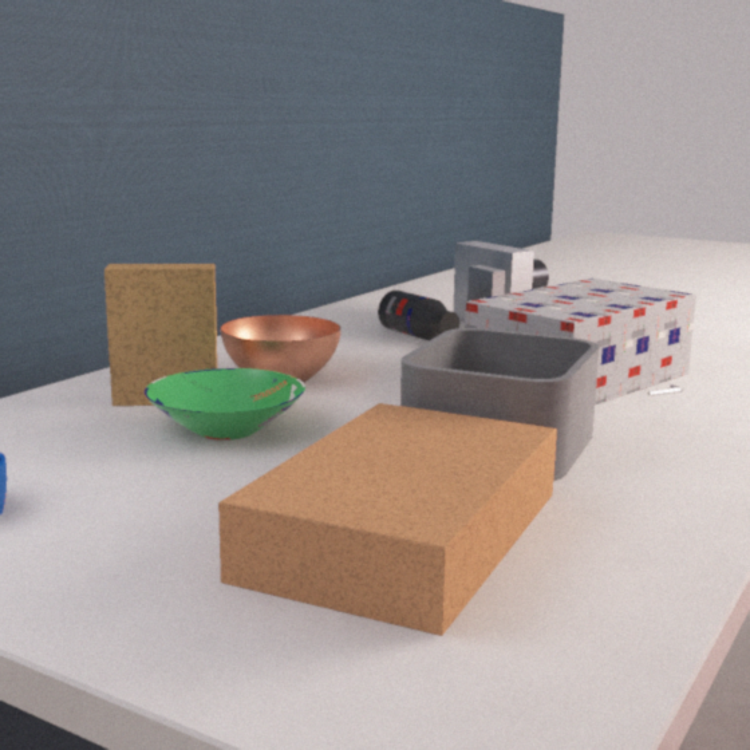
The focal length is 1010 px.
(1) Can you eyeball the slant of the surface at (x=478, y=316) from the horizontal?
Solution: 90 deg
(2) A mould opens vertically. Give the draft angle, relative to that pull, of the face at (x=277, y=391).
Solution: 47 deg
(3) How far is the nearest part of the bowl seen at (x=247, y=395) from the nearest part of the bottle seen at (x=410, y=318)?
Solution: 0.295 m
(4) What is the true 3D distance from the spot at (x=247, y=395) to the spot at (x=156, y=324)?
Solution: 0.102 m
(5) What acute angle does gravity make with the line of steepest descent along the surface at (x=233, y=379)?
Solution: 44 deg
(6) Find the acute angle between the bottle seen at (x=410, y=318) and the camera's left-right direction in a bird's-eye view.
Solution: 53 deg
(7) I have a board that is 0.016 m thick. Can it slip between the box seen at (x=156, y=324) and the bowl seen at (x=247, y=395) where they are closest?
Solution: no
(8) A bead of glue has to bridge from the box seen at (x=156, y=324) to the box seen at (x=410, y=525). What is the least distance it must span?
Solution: 0.208 m
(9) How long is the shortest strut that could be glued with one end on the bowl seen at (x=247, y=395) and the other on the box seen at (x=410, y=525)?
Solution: 0.082 m
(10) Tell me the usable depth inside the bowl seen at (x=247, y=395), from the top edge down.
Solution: 0.029 m
